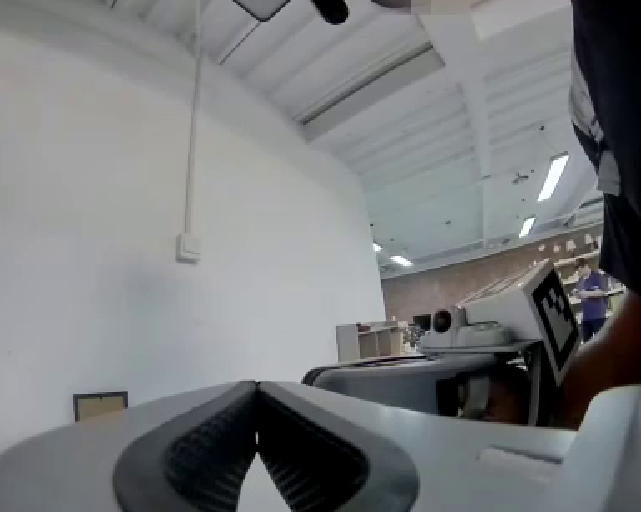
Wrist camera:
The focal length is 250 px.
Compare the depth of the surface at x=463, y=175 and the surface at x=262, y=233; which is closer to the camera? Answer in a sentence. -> Pretty sure it's the surface at x=262, y=233.
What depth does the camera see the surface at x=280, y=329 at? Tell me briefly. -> Approximately 46.1 in.
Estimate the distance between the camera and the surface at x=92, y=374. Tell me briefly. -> 18.4 in from the camera.
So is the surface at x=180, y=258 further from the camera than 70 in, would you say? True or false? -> false
